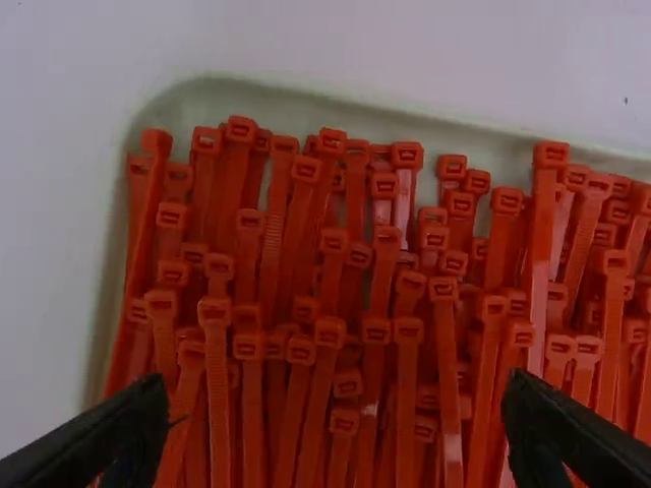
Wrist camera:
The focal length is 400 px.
**Question:** Figure out whether the point at (544, 424) or the point at (547, 17) is nearer the camera.
**Answer:** point at (544, 424)

**Question:** Give the depth of the point at (395, 439) relative to the camera. Give it in millimeters. Digits only.
**Answer:** 130

**Question:** Estimate the distance from the camera to the point at (608, 155). Give it in millimeters. Digits only.
**Answer:** 135

